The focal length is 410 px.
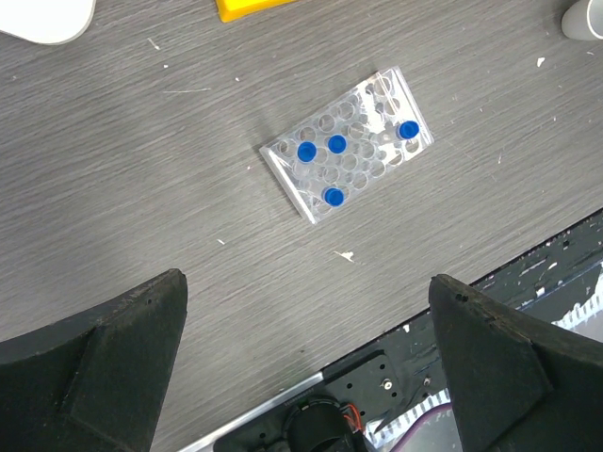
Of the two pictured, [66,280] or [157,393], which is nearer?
[157,393]

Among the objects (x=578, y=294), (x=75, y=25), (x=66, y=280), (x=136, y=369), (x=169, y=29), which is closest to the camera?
(x=136, y=369)

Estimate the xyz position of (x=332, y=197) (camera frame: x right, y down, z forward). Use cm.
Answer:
(2.2, -2.1, 29.2)

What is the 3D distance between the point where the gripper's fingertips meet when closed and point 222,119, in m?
0.229

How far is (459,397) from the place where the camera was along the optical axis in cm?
11.6

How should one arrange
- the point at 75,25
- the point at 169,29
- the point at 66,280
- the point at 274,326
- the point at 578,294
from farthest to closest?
1. the point at 578,294
2. the point at 274,326
3. the point at 66,280
4. the point at 169,29
5. the point at 75,25

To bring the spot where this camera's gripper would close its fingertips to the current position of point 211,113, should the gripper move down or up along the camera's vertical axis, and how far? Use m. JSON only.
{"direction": "up", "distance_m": 0.111}

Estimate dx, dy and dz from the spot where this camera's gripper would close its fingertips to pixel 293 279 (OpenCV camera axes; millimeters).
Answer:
(-9, 32, 239)

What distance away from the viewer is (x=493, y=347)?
3.71 inches

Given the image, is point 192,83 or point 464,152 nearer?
point 192,83

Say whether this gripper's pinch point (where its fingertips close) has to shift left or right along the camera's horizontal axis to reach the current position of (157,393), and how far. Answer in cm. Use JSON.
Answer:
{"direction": "left", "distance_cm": 4.5}

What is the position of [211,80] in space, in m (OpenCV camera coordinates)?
(-0.072, -0.118, 0.332)

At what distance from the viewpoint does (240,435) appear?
406 mm

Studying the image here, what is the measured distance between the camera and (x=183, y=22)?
1.042ft

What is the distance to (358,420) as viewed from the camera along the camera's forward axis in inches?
16.87

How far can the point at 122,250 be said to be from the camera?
0.342 meters

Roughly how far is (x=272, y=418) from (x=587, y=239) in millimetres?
417

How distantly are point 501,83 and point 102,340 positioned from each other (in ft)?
1.408

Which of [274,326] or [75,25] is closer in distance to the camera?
[75,25]

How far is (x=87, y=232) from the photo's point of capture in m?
0.333

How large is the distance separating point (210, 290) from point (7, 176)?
17.9 centimetres

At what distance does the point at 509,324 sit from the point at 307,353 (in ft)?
1.111

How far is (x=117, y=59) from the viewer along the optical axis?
1.022 feet

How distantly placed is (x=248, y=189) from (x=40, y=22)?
188 millimetres

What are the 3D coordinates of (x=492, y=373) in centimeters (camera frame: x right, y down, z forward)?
(4.6, 3.5, 9.5)

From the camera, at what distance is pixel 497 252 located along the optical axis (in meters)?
0.444

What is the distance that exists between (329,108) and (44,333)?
290 mm
